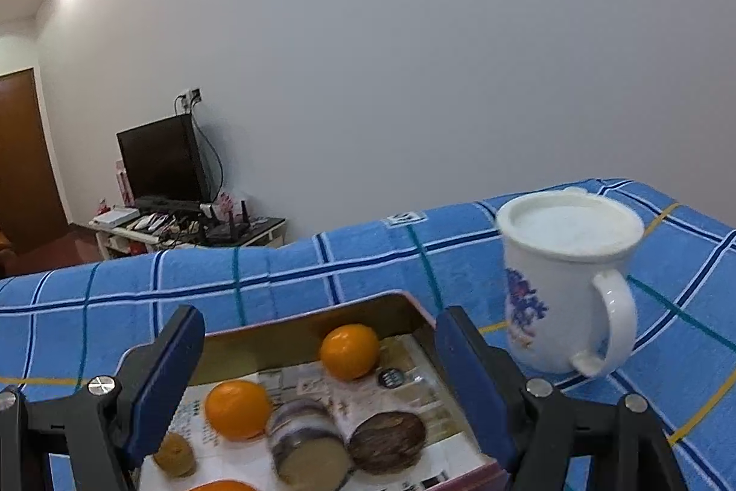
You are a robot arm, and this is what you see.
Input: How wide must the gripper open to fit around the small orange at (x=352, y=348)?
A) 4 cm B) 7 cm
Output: A
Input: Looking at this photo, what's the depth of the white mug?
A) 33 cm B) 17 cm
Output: B
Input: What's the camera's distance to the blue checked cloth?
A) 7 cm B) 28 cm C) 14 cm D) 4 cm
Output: B
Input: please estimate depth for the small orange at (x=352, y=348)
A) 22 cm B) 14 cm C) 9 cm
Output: A
